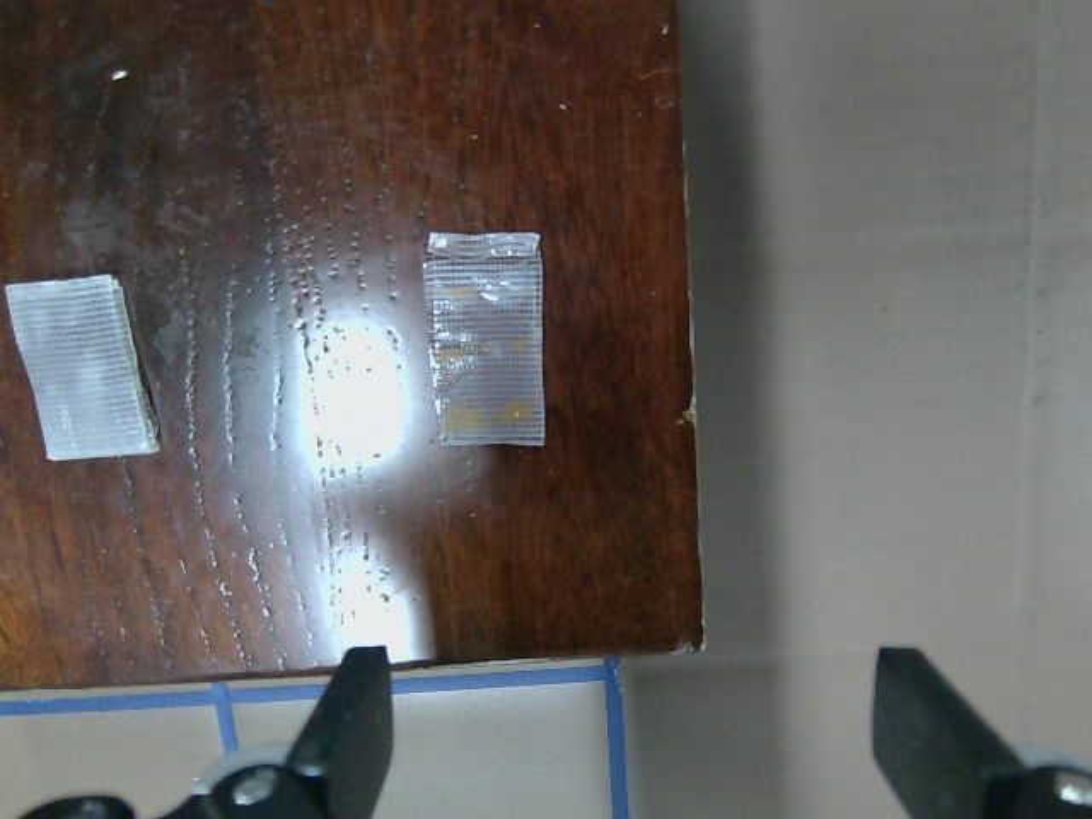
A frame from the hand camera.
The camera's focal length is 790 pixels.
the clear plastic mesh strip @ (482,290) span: 59 mm
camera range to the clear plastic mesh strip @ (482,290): 221 mm
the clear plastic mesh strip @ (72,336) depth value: 225 mm
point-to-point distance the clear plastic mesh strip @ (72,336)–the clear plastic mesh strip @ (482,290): 118 mm
